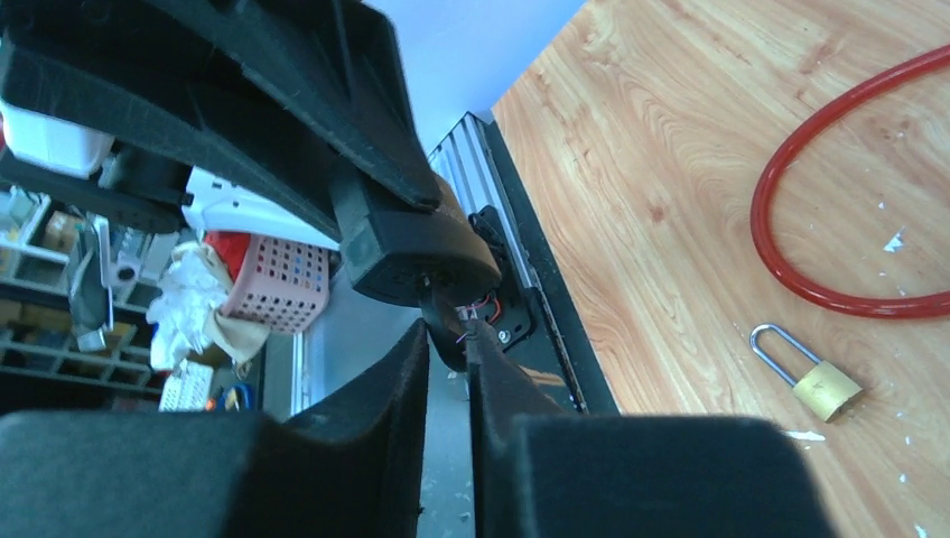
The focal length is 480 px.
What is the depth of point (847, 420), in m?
0.294
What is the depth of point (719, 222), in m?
0.396
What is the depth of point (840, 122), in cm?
35.1
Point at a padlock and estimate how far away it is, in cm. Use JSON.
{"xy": [826, 389], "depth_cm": 29.5}
